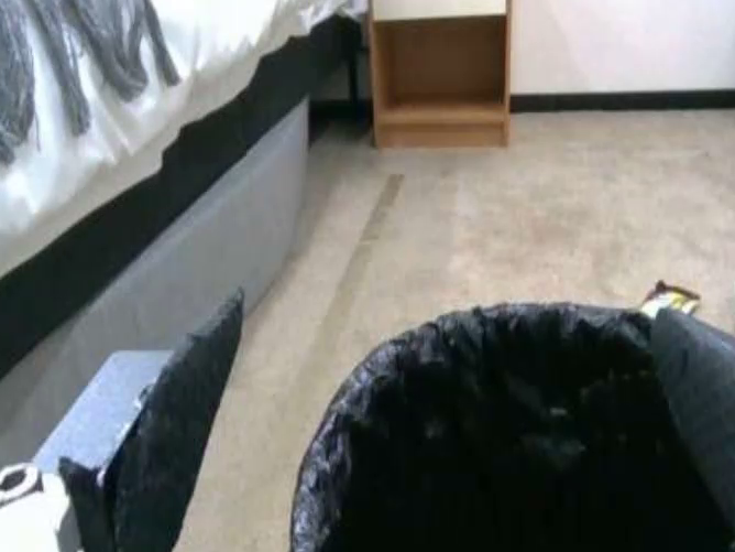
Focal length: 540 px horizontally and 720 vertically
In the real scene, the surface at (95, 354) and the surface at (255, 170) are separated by 41 centimetres, point to point.
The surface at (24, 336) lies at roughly 51 centimetres from the camera.
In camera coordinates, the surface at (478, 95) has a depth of 172 centimetres.
